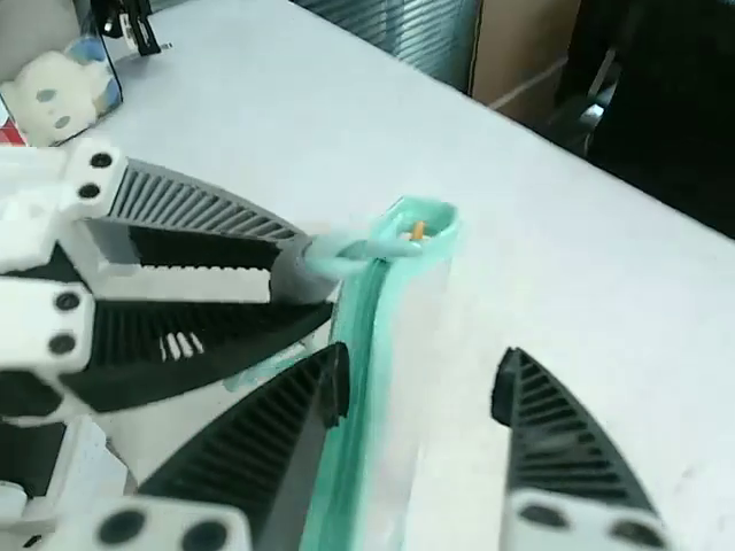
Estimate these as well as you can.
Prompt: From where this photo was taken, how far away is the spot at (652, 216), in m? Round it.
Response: About 0.50 m

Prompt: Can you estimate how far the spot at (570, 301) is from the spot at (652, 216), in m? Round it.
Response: About 0.14 m

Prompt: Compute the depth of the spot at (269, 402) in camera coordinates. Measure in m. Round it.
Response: About 0.10 m

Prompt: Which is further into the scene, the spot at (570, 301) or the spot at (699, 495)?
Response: The spot at (570, 301)

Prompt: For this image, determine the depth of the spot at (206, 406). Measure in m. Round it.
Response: About 0.36 m

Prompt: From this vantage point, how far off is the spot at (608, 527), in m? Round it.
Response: About 0.08 m

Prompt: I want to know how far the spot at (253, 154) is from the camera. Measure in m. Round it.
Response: About 0.50 m

